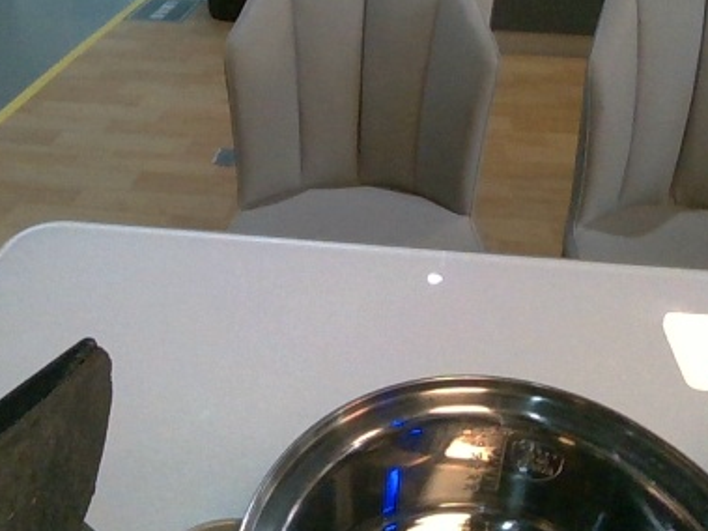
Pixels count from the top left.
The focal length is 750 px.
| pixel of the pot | column 495, row 524 |
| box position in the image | no box in this image |
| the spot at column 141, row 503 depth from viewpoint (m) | 0.5 |
